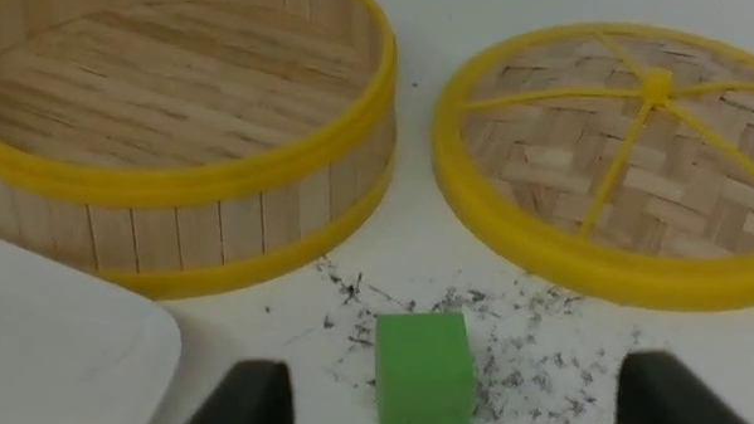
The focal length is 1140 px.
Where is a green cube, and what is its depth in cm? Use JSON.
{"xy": [423, 346], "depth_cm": 43.9}
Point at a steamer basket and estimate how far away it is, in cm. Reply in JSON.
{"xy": [160, 76], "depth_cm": 60.0}
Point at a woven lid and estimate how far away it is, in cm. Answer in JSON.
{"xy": [658, 172], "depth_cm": 54.0}
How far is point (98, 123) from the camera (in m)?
0.56
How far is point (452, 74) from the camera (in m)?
0.66
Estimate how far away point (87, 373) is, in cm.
45.8
